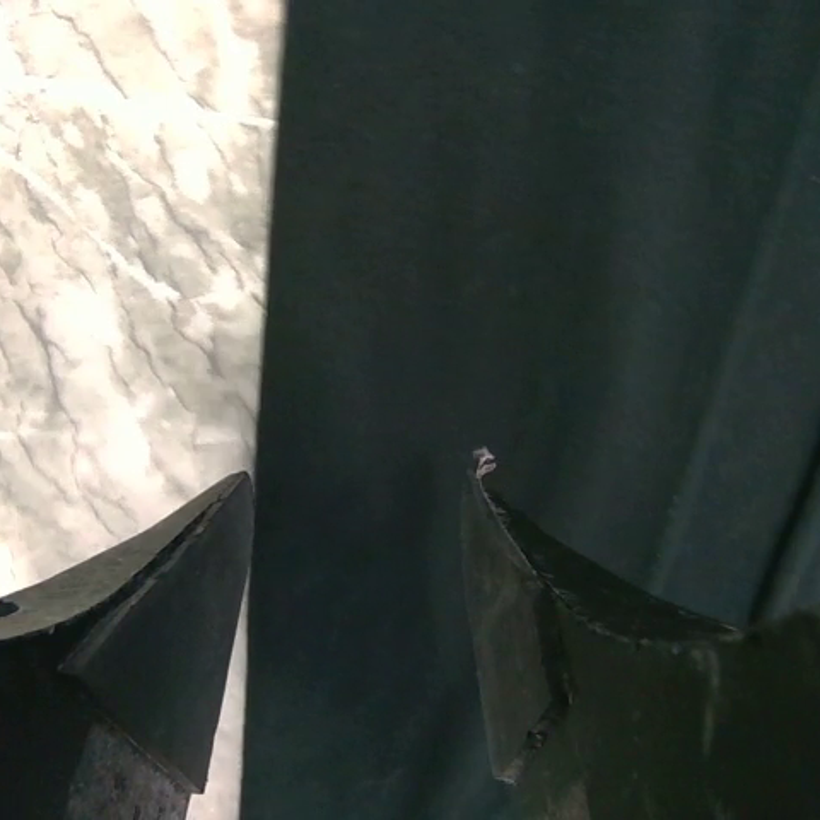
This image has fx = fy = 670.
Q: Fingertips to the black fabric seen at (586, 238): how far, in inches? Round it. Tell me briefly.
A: From the fingertips, the distance to the black fabric seen at (586, 238) comes to 3 inches.
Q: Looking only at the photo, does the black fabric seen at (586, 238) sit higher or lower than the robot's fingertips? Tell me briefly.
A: In the photo, the black fabric seen at (586, 238) appears higher than the robot's fingertips.
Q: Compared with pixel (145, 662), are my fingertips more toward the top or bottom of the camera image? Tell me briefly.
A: The fingertips are closer to the top edge than pixel (145, 662).
